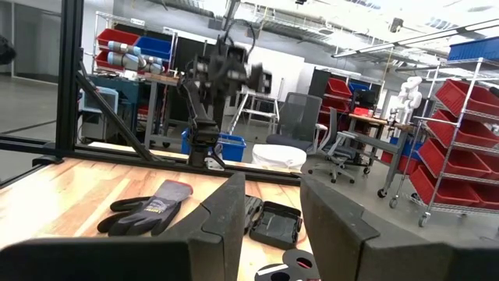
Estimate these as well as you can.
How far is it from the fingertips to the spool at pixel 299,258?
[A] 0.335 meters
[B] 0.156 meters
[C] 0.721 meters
[A]

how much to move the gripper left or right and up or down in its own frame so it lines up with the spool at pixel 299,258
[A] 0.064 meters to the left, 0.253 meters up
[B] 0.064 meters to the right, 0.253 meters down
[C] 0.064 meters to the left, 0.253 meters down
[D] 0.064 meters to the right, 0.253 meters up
[B]

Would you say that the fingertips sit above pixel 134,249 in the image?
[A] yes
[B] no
[A]

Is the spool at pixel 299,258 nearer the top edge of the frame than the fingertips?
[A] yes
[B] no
[B]

